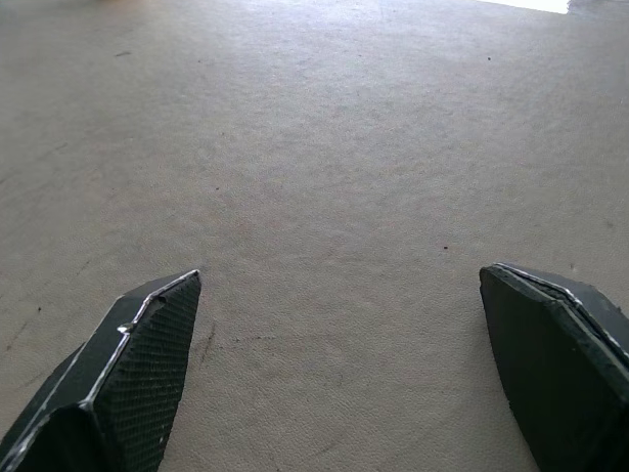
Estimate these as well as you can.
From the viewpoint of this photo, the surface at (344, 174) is 13.6 cm away.
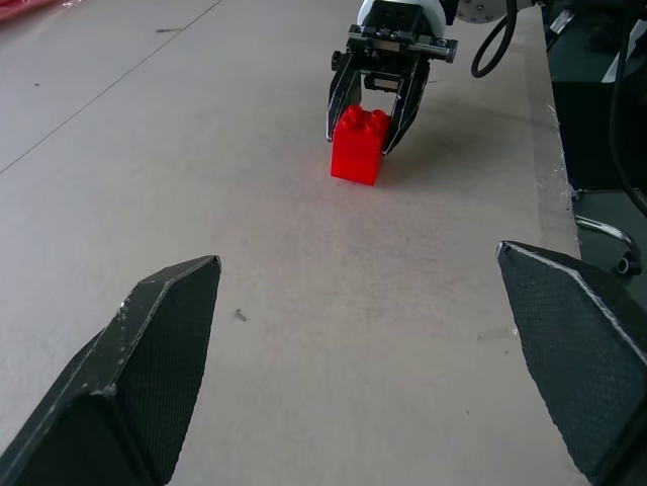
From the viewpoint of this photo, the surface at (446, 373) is 18.3 cm away.
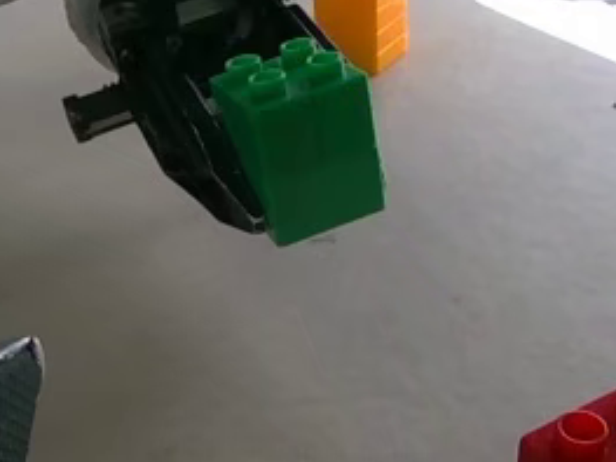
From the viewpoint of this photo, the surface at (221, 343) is 24.8 cm away.
